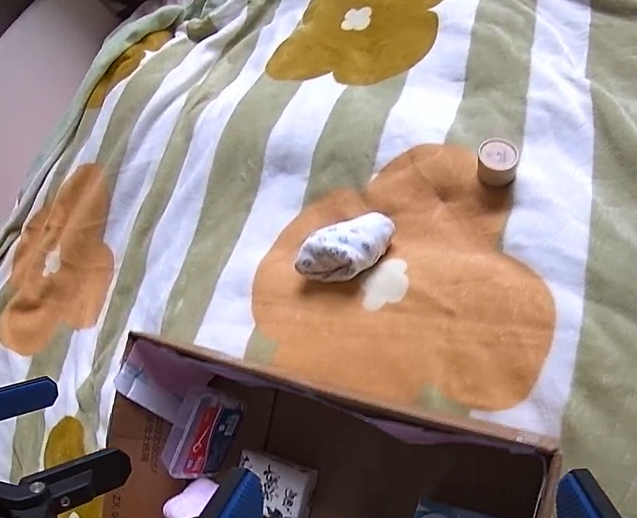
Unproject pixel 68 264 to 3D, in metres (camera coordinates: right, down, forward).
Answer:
(-0.381, -0.010, 0.609)

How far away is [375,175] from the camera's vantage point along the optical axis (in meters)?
0.421

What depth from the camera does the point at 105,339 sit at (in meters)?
0.492

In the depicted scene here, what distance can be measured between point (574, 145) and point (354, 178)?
0.675 feet

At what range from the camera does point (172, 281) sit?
0.482m

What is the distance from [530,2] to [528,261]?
0.325 metres

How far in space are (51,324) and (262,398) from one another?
0.395 m

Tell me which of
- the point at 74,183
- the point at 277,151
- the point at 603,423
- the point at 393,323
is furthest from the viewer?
the point at 74,183

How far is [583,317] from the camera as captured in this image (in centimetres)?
27.2

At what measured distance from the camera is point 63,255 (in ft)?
2.049

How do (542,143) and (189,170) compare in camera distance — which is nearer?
(542,143)

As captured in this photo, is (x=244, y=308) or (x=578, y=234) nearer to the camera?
(x=578, y=234)

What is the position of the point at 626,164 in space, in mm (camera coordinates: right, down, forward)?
(247, -92, 305)

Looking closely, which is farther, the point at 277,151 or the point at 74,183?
the point at 74,183

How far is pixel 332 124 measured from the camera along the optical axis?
0.472 m

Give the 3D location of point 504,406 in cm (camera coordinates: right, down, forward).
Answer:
(12.2, 9.6, 26.6)

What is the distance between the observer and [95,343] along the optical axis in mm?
498

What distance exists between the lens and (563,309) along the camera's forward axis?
27.8cm

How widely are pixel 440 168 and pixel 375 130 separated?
8.8 cm

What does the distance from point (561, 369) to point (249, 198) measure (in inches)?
13.91

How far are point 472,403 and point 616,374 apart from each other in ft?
0.342

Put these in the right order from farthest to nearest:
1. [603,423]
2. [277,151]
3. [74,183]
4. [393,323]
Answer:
[74,183] > [277,151] > [393,323] > [603,423]

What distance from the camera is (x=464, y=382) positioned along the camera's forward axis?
28.7 centimetres
